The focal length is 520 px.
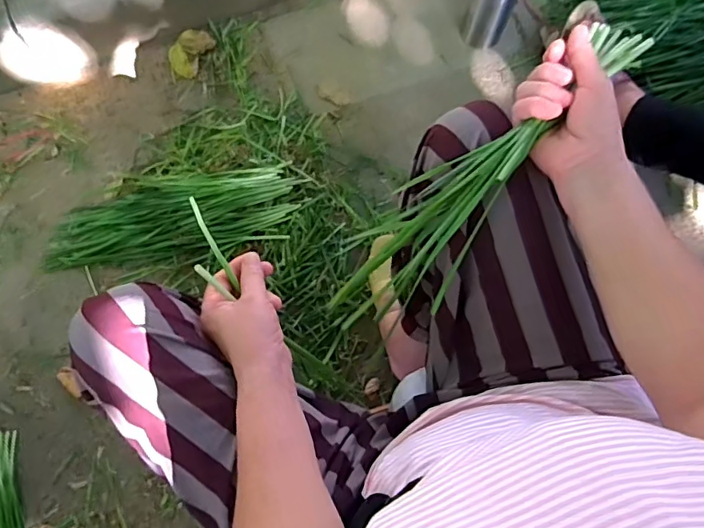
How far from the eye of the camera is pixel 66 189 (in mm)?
964

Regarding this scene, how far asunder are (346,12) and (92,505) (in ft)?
3.416

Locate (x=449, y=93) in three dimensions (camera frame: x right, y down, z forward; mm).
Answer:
(188, -332, 1026)

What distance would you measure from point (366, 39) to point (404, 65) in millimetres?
96

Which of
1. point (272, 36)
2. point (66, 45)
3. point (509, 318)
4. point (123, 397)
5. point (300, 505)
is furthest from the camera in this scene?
point (272, 36)

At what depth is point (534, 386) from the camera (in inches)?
18.01

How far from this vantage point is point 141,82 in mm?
1028

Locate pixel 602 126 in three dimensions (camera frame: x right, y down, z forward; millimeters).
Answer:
(213, -117, 452)

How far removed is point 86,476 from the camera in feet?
2.754

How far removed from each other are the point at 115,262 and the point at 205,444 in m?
0.602

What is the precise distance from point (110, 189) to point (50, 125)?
0.198 metres

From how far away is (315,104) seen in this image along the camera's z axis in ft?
3.377

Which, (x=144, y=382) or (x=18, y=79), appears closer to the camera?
(x=144, y=382)

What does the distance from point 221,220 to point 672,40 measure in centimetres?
91.1

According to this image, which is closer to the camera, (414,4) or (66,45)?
(66,45)

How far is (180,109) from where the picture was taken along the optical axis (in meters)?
1.013

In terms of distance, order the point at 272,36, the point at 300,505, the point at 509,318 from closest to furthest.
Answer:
the point at 300,505 → the point at 509,318 → the point at 272,36

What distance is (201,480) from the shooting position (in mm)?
429

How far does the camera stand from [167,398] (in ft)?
1.413

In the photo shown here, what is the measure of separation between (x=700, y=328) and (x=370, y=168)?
693mm

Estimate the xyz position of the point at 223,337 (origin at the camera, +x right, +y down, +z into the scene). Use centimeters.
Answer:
(-11.7, 6.7, 46.2)

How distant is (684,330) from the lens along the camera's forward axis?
380 millimetres

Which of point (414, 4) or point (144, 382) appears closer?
point (144, 382)
